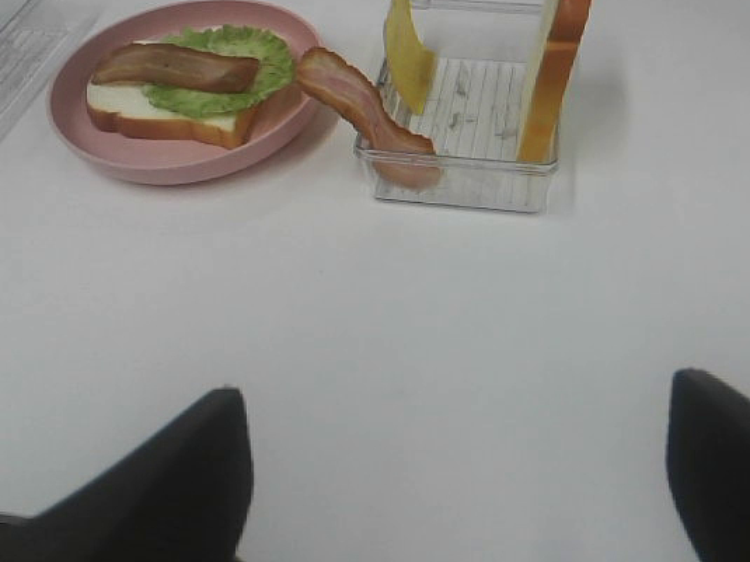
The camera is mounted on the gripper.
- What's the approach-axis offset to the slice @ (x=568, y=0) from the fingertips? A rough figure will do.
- 35 cm.
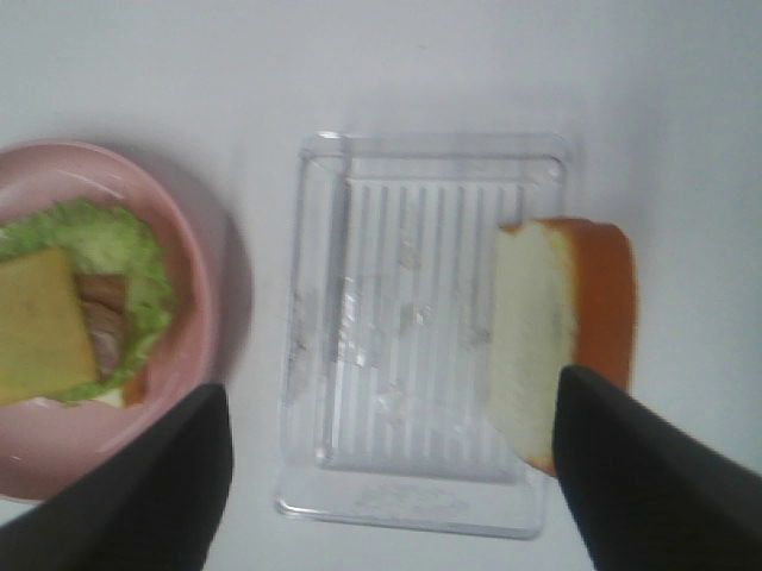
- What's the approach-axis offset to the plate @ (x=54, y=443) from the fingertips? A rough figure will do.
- 20 cm.
